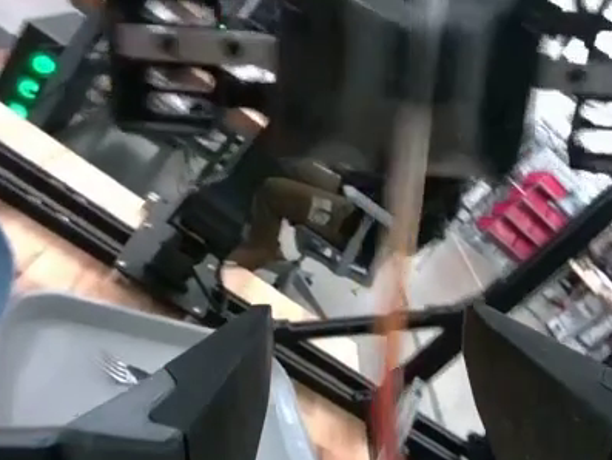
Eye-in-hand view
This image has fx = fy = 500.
Please give distance of the point at column 148, row 267 from the point at column 125, row 27.
[1] 234 millimeters
[2] 514 millimeters
[3] 107 millimeters
[4] 1130 millimeters
2
The point at column 609, row 416 — depth?
[1] 59 millimeters
[2] 29 millimeters
1
ok so the point at column 125, row 27 and the point at column 26, row 193, which one is further away from the camera in this shot
[1] the point at column 26, row 193
[2] the point at column 125, row 27
1
Is the point at column 412, row 409 in excess of 2000 millimeters from the lens?
[1] No
[2] Yes
1
Give me the direct distance from the point at column 412, row 409 to the point at column 26, row 193.
[1] 375 millimeters
[2] 585 millimeters
2
Along the optical axis, what's the offset from the point at column 196, row 22 to the point at column 148, row 267?
[1] 224 millimeters
[2] 479 millimeters
2
Give the depth of the point at column 67, row 187 relative to the camera.
[1] 250 millimeters
[2] 1072 millimeters
[3] 660 millimeters
[4] 406 millimeters
3
Can you measure the point at column 196, row 22 to the point at column 67, row 187?
[1] 338 millimeters
[2] 201 millimeters
[3] 570 millimeters
[4] 119 millimeters
3
